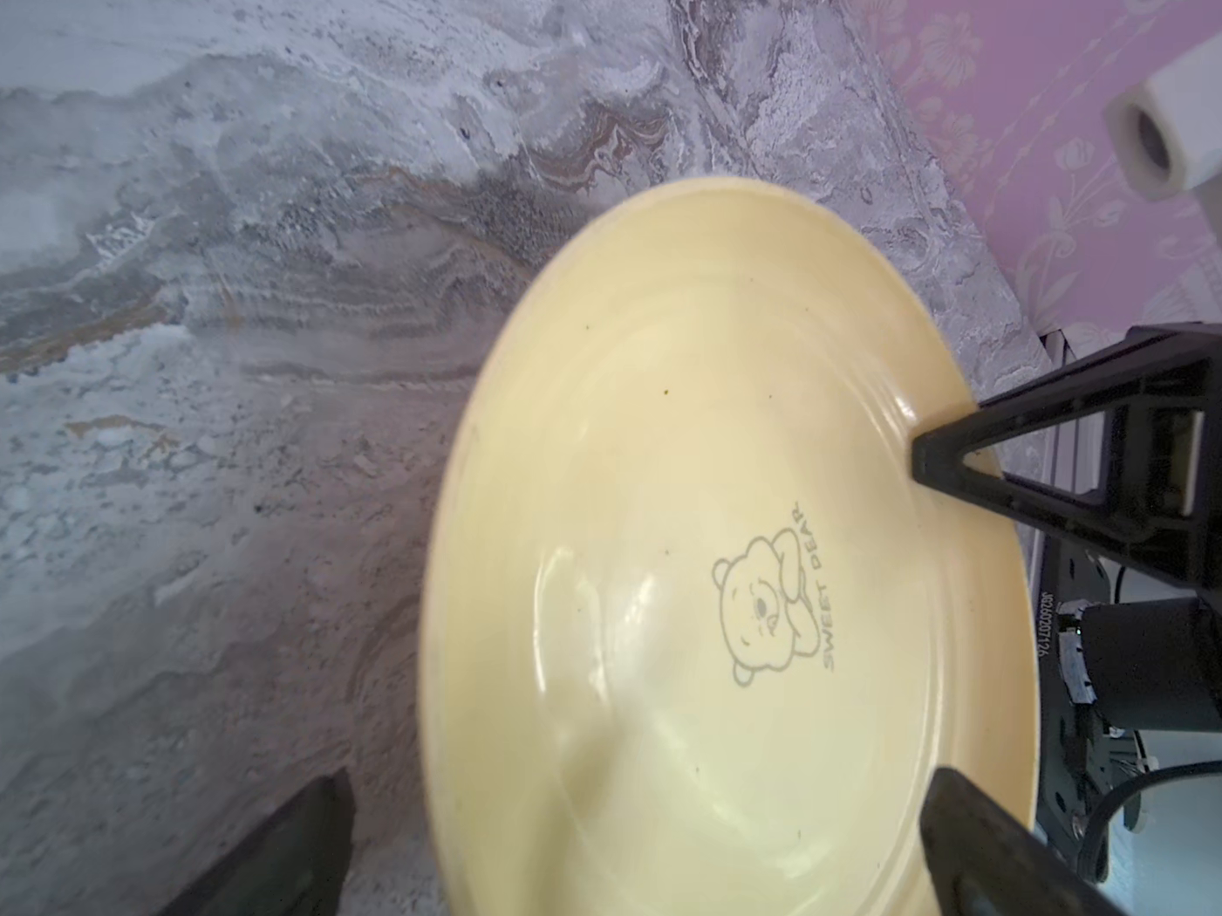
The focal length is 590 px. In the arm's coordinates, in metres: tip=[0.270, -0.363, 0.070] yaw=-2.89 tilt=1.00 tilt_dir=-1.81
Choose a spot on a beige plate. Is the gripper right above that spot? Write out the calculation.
Beige plate: at (727, 626)
Spot straight below the gripper: (555, 790)
Error right in the picture ~ 0.050 m
Error up in the picture ~ 0.031 m
Picture right, in the arm's axes = (cos(yaw), sin(yaw)) = (cos(-2.89), sin(-2.89)) = (-0.969, -0.249)
Picture up, in the arm's axes = (-sin(yaw), cos(yaw)) = (0.249, -0.969)
Move = error right * picture right + error up * picture up = 0.050 * (-0.969, -0.249) + 0.031 * (0.249, -0.969) = (-0.041, -0.042) m
Target = tip + move = (0.270, -0.363) + (-0.041, -0.042) = (0.229, -0.405) m
Distance to move = sqrt((-0.041)**2 + (-0.042)**2) = 0.059 m
Lined up (within 0.02 m)? 0.059 >= 0.02, so no
